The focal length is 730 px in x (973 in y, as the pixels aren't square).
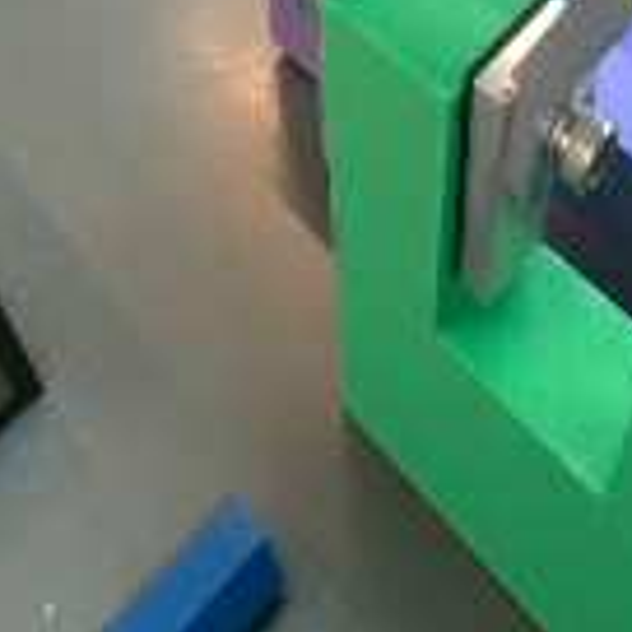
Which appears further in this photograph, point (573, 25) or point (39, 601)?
point (39, 601)

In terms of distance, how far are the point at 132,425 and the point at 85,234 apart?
5.7cm

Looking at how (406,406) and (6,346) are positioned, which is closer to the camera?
(406,406)

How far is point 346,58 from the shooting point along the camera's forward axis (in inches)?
5.11

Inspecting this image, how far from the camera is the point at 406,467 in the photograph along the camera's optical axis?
188mm

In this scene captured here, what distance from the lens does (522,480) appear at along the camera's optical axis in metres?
0.15

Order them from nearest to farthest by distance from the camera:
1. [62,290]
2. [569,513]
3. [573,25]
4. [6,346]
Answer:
1. [573,25]
2. [569,513]
3. [6,346]
4. [62,290]

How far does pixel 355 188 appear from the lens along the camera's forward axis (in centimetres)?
14.8

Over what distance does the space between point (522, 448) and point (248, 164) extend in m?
0.14

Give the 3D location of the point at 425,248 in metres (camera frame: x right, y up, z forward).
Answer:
(0.021, 0.010, 0.137)

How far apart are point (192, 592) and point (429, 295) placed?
72 millimetres

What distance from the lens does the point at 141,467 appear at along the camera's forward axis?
19.9 centimetres

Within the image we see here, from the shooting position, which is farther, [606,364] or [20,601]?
[20,601]

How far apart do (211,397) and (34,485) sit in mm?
49

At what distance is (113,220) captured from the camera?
9.41 inches

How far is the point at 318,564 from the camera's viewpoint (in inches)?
7.18

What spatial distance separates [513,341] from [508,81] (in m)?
0.05

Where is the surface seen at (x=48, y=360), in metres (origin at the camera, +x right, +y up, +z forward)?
(-0.076, -0.010, 0.216)

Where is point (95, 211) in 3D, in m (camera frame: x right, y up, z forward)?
(-0.070, 0.025, 0.241)

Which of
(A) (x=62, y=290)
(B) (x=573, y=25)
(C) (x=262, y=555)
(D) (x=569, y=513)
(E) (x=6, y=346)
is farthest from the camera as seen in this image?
(A) (x=62, y=290)

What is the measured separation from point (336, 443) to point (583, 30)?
11.6 cm

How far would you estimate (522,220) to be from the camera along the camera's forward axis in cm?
13.3

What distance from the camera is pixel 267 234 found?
0.762 feet
